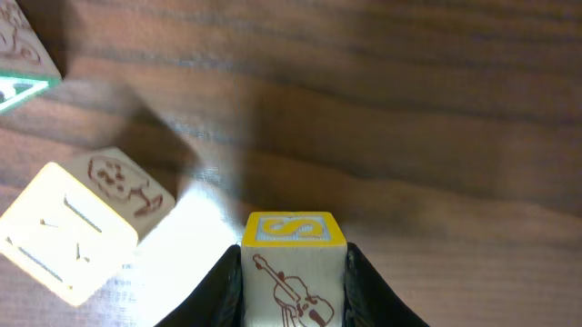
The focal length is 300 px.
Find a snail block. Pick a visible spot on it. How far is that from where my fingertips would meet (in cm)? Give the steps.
Where the fingertips would meet: at (287, 270), depth ≈ 9.5 cm
Snail block: at (87, 209), depth ≈ 7.8 cm
Ahead = object depth - fingertip depth = 7.8 - 9.5 = -1.7 cm
Right of the fingertips ≈ -5.3 cm
Down from the fingertips ≈ -2.2 cm
Straight-line distance = √(ahead² + right² + down²) = √((-1.7)² + (-5.3)² + (-2.2)²) = 6.0 cm
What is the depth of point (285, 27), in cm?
9.9
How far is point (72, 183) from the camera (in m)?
0.076
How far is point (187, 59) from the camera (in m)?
0.100
